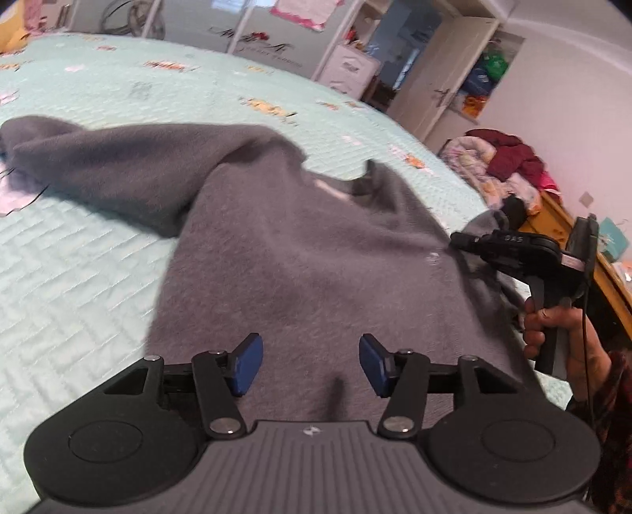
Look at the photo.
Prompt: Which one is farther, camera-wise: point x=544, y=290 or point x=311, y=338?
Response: point x=544, y=290

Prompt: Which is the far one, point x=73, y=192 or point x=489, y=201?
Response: point x=489, y=201

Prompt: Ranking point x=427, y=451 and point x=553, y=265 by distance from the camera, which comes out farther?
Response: point x=553, y=265

